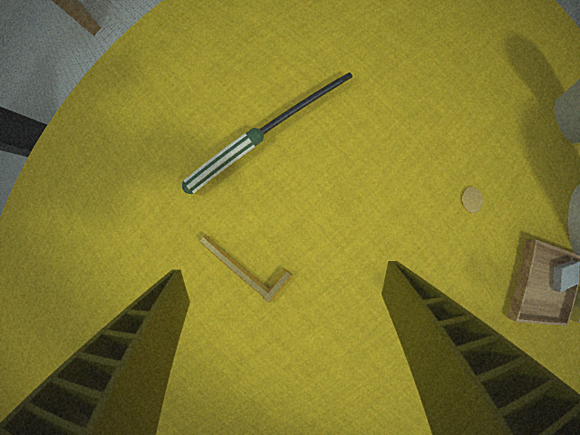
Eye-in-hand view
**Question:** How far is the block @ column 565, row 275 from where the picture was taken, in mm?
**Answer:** approx. 151 mm

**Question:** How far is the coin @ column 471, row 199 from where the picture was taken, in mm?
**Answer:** approx. 175 mm

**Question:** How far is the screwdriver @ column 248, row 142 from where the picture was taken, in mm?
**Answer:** approx. 180 mm

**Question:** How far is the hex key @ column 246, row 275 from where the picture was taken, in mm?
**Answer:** approx. 183 mm

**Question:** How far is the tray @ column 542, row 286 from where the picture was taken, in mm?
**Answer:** approx. 165 mm

